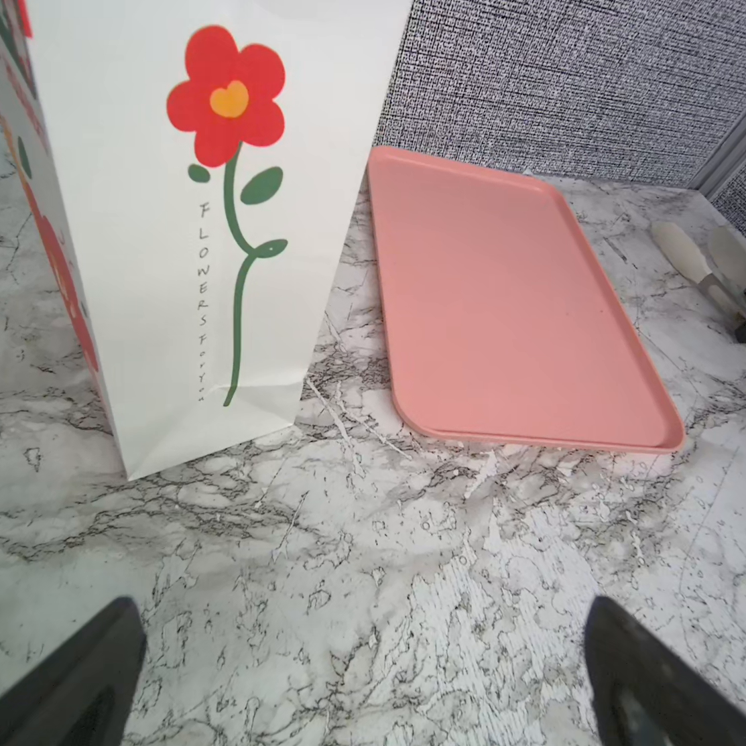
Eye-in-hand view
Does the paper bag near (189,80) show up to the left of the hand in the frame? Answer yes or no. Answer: yes
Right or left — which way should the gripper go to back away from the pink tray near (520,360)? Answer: left
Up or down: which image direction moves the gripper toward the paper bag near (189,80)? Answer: up
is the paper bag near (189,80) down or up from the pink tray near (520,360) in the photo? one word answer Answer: up
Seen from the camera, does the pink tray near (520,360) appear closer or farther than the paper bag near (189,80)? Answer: farther
